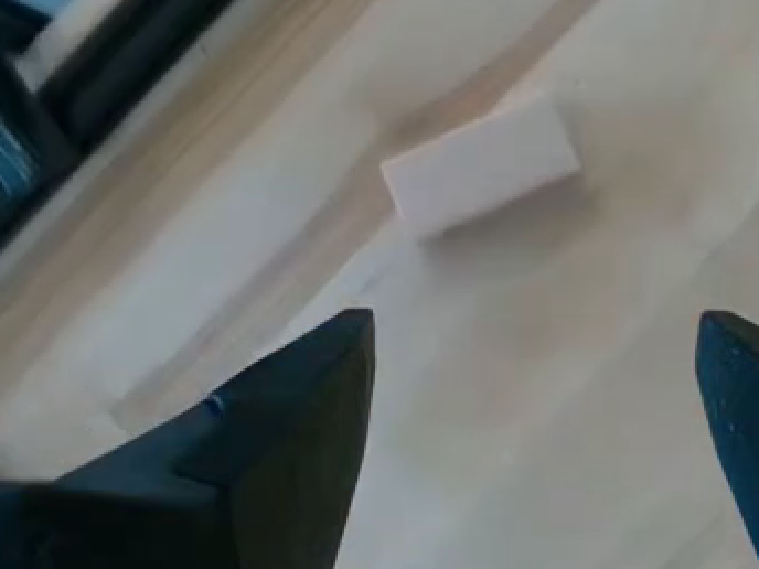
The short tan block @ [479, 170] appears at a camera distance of 236 millimeters.
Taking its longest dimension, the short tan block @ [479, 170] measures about 62 millimeters.
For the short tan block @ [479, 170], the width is 30 millimeters.
